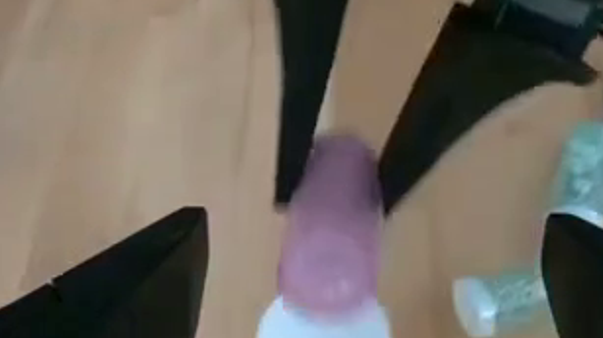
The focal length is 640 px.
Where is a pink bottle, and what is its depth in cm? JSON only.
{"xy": [338, 187], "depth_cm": 18.1}
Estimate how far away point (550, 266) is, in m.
0.102
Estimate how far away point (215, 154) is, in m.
0.334
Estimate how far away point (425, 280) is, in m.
0.294
